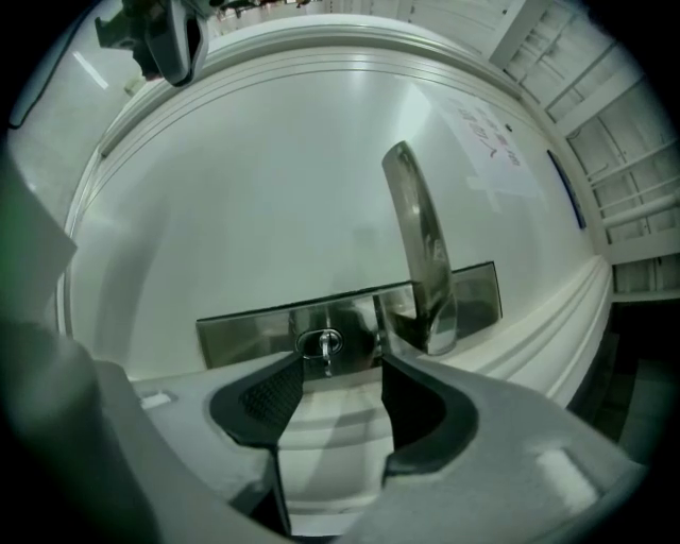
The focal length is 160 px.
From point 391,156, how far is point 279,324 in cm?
14.5

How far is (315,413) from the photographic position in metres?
0.103

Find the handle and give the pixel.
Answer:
(419, 244)

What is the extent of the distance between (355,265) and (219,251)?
0.135m

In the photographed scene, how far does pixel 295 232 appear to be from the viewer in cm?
14.3

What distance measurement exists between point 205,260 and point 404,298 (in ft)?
0.640

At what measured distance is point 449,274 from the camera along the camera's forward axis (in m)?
0.070

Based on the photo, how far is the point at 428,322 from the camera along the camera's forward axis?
72 mm

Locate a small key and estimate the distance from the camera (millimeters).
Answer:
[324,345], 122 millimeters

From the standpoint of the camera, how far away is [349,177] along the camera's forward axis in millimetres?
152

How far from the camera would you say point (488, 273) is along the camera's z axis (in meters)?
0.139

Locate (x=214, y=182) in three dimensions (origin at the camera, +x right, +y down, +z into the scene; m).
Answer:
(-0.153, -0.107, 0.149)

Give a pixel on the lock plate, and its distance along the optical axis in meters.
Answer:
(244, 324), 0.124 meters

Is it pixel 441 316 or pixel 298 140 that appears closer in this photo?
pixel 441 316

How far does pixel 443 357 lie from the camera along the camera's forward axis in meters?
0.124

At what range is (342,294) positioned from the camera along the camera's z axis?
0.135 m

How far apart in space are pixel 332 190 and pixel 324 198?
1.1cm

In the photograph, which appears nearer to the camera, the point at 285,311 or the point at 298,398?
the point at 298,398

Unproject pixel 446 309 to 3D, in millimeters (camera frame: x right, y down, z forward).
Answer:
(51, 18, 68)
